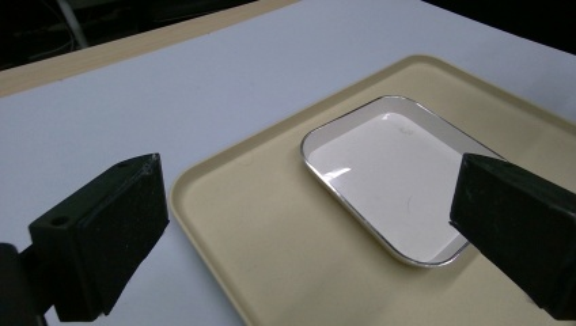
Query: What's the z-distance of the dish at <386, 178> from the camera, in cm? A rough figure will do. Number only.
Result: 27
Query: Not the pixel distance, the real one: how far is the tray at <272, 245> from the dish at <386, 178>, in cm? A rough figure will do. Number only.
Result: 12
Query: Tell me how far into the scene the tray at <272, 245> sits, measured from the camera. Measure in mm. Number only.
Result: 219
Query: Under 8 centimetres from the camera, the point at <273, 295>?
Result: No.
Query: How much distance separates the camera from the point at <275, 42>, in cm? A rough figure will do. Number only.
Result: 42
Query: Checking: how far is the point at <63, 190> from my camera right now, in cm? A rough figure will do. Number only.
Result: 24
